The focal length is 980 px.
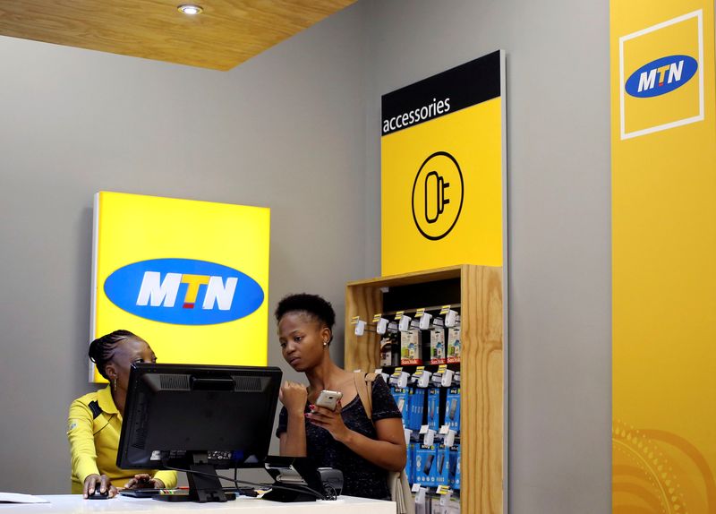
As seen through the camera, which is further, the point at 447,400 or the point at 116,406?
the point at 447,400

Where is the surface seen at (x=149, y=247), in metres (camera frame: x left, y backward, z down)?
(1.17, -5.48, -0.05)

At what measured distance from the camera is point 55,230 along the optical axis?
5414 mm

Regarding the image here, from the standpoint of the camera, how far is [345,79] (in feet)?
21.7

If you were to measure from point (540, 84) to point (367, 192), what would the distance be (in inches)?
68.4

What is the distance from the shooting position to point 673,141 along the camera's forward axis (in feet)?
14.3

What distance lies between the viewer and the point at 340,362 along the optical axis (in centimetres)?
632

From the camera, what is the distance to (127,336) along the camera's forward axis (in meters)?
3.95

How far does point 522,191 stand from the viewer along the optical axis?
208 inches

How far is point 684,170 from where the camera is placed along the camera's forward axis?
4.31m

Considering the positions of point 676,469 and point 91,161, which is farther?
point 91,161

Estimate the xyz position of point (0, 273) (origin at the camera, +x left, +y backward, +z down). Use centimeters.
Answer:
(191, -523, 9)

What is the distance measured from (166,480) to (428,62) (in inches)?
136

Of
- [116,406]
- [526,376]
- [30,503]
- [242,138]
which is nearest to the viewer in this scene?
[30,503]

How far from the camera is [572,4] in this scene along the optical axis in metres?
5.08

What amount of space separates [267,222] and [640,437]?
255 centimetres

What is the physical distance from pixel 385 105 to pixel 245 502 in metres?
3.81

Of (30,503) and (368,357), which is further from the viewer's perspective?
(368,357)

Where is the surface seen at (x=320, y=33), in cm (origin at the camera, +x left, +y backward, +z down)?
(25, -654, -149)

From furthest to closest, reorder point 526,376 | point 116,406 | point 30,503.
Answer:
point 526,376 > point 116,406 > point 30,503

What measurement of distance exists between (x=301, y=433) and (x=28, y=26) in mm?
2128

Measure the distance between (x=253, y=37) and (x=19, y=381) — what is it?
7.57 feet

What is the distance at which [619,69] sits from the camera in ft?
15.3
